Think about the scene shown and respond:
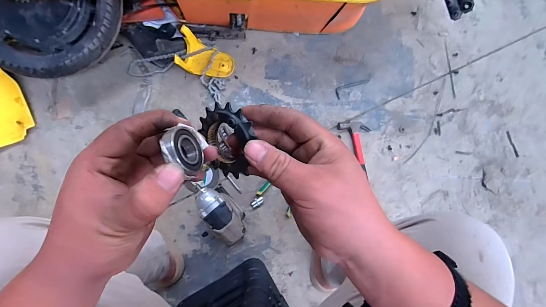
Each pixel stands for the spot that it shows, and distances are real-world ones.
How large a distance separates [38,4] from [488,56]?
1.35m

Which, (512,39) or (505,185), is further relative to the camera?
(512,39)

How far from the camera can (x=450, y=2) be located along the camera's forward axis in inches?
32.21

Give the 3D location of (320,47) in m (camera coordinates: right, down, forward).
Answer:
(0.159, -0.353, 0.895)

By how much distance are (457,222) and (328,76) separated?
0.64 metres

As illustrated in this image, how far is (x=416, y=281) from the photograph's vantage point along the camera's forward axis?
20.0cm

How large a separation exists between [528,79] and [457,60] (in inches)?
10.44

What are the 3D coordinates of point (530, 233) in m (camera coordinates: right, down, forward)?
(0.826, 0.257, 0.861)

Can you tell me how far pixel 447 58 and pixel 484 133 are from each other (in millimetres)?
282

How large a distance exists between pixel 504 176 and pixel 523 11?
62.6cm

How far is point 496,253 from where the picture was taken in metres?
0.31

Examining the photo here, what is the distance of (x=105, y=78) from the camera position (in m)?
0.81

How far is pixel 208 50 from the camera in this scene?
822 mm

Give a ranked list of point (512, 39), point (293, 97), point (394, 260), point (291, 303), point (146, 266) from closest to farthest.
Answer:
point (394, 260)
point (146, 266)
point (291, 303)
point (293, 97)
point (512, 39)

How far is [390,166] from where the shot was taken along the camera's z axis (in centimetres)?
85.4

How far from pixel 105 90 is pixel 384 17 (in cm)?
94.4

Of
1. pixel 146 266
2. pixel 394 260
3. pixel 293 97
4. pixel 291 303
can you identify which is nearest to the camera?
pixel 394 260

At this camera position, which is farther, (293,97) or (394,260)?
(293,97)

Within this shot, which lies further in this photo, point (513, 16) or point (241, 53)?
point (513, 16)

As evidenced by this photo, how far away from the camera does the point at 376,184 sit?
82.9 cm

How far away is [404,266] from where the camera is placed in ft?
0.66

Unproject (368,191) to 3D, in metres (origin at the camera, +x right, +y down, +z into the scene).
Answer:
(0.072, 0.029, 0.204)

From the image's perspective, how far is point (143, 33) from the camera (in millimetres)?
796
